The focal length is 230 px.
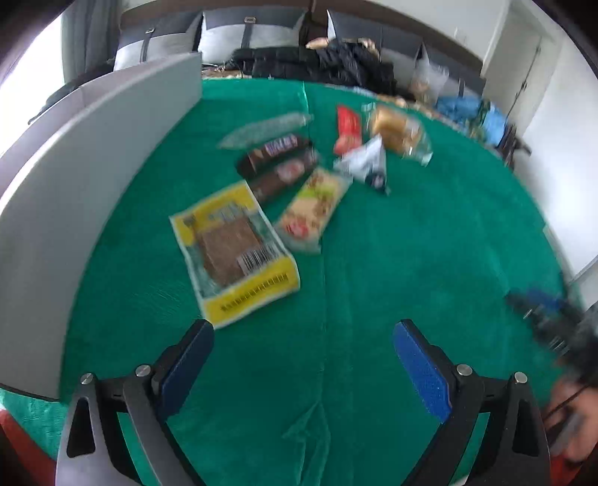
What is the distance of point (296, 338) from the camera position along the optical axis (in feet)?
0.451

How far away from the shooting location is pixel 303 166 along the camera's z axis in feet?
0.689

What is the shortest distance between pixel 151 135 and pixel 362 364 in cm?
31.5

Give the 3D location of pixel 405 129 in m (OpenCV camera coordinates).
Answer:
(0.145, -0.179, 0.263)

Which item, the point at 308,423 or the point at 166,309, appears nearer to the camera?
the point at 308,423

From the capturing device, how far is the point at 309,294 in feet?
0.511

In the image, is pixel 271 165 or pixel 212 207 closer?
pixel 212 207

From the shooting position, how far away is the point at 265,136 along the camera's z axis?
25.2cm

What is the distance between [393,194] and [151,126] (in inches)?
11.68

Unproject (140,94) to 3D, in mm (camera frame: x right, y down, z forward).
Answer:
(-171, -172, 152)

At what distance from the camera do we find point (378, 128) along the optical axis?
280 mm

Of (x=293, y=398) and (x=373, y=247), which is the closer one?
(x=293, y=398)

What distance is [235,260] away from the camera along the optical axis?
0.499ft

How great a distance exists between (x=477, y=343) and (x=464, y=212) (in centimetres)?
18.3

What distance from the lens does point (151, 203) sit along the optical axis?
178 mm

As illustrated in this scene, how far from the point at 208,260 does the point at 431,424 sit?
19.9cm

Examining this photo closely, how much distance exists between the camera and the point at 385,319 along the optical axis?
154 mm

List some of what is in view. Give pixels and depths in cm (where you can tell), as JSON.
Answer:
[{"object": "gray box", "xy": [93, 168]}, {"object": "green cloth", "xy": [374, 262], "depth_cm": 18.0}]
